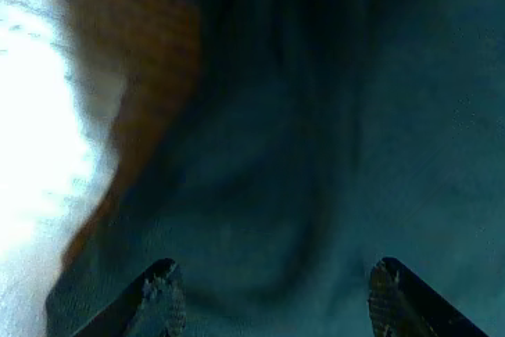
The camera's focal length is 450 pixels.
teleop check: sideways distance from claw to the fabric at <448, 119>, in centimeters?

Right 5.6 cm

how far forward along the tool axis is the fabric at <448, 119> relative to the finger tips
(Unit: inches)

~2.3 in

